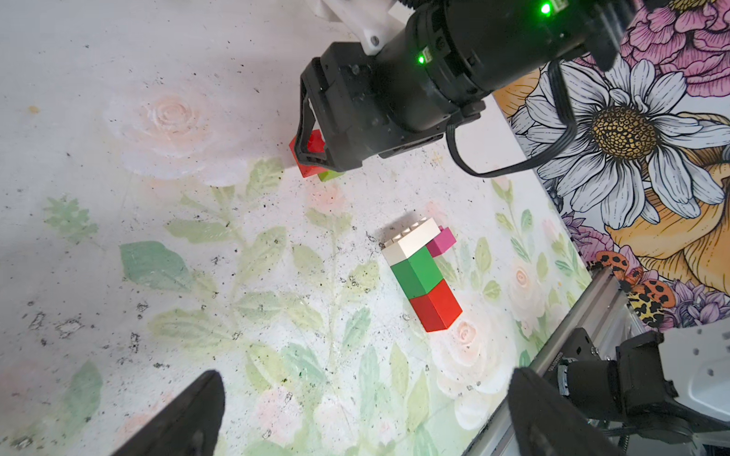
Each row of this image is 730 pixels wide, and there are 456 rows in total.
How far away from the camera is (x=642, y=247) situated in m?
0.566

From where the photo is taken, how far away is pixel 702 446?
0.551m

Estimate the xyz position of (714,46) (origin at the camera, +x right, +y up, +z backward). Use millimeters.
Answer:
(516, 250, -437)

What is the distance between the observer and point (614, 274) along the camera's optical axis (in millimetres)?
606

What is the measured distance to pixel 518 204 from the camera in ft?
1.706

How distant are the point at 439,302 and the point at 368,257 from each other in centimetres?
8.5

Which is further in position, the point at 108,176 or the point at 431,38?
the point at 108,176

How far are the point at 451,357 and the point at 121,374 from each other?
29.1cm

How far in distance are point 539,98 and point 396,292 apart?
0.535 metres

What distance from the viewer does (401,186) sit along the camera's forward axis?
1.299 ft

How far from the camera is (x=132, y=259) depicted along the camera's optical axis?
231mm

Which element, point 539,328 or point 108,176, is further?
point 539,328

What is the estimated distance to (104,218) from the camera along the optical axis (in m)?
0.230

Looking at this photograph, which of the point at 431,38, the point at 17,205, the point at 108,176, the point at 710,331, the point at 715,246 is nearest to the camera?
the point at 431,38

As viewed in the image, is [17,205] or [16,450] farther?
[17,205]

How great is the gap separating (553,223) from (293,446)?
52.9 cm

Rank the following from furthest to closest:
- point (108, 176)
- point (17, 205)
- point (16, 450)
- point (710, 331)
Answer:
point (710, 331)
point (108, 176)
point (17, 205)
point (16, 450)

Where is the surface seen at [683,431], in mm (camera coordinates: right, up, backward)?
(309, -184, -305)

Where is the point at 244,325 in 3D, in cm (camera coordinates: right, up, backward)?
(-9.5, -7.2, -25.4)

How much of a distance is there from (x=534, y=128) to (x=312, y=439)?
2.181 feet

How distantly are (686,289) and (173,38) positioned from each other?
0.831 meters

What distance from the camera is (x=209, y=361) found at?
0.235 m

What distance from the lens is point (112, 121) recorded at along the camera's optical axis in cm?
25.3
